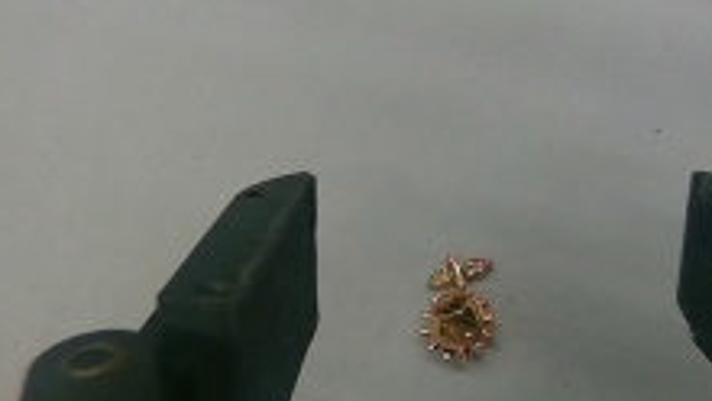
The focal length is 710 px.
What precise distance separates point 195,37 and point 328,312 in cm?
7.7

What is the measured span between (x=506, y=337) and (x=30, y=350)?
10.4 centimetres

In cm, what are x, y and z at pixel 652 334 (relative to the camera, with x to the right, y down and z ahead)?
(5.8, 2.6, 13.3)

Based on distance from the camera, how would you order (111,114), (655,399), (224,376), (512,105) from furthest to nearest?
(111,114)
(512,105)
(655,399)
(224,376)

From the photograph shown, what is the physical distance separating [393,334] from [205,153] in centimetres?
6.1

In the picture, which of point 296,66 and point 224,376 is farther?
point 296,66

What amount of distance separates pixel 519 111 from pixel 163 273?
0.086 metres

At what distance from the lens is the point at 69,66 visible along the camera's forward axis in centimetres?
18.4

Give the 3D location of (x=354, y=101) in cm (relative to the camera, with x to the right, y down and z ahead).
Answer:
(0.0, -2.3, 16.3)

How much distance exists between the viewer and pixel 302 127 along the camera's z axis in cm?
16.4

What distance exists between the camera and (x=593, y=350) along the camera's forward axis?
5.31 inches

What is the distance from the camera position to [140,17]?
183 millimetres

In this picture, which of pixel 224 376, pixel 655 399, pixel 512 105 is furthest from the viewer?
pixel 512 105

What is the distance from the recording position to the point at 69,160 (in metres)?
0.176

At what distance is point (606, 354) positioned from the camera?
0.440 ft

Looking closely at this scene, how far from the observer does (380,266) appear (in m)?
0.150

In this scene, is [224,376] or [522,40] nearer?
[224,376]

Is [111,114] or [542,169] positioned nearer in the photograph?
[542,169]

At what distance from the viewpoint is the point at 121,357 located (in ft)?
0.223

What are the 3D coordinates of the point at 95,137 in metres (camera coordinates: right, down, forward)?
(-0.062, -0.015, 0.176)

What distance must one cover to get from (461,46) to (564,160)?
0.036 m

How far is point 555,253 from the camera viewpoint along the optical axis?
0.142m
